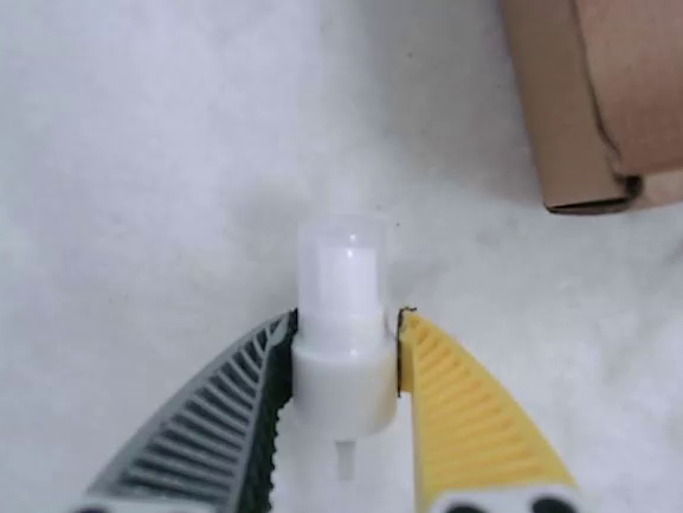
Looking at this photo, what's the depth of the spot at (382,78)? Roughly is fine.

140 mm

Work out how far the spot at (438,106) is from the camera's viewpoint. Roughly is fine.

138 mm

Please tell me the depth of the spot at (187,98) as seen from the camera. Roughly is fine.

147 mm

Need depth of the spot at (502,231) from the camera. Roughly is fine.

136 mm

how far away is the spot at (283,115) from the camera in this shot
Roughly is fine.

143 mm

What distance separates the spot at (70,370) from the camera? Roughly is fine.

153 mm

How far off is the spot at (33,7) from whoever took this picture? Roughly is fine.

154 mm

